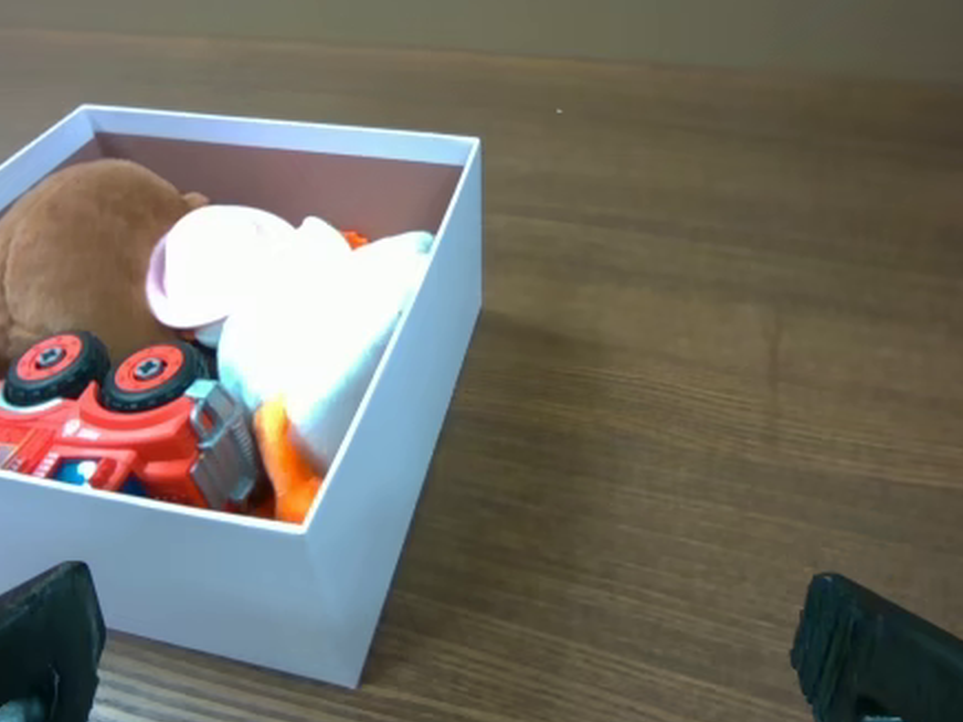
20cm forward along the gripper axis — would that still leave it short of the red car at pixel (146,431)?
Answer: Nope
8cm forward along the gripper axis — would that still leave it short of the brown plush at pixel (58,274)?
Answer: Yep
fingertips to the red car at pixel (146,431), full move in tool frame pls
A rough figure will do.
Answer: It's 0.10m to the left, 0.05m down and 0.11m forward.
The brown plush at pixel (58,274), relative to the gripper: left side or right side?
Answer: Hmm, left.
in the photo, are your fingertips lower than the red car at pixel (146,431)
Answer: Yep.
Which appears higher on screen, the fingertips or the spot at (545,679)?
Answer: In the image, the fingertips appear higher than the spot at (545,679).
